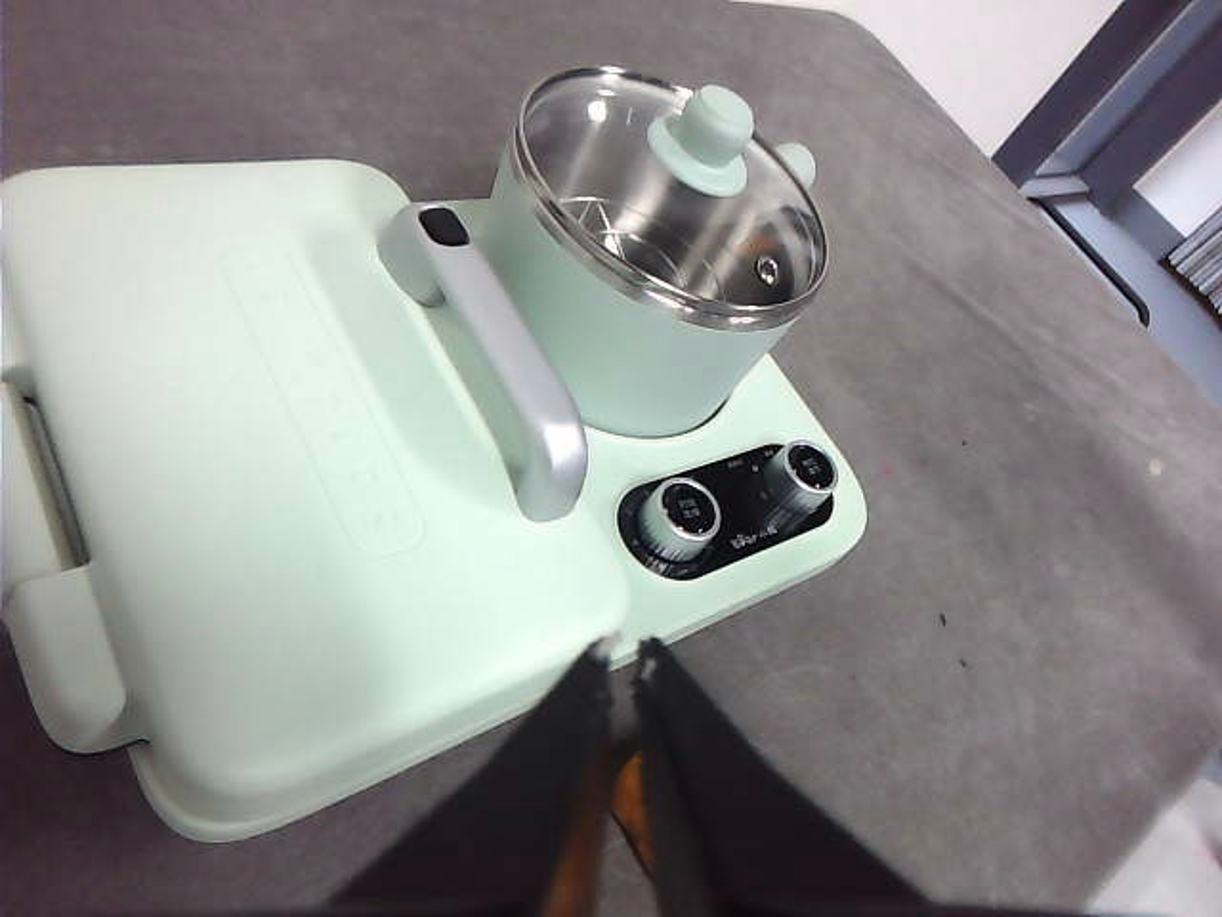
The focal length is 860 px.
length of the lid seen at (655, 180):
15.4 cm
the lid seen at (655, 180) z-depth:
38.8 cm
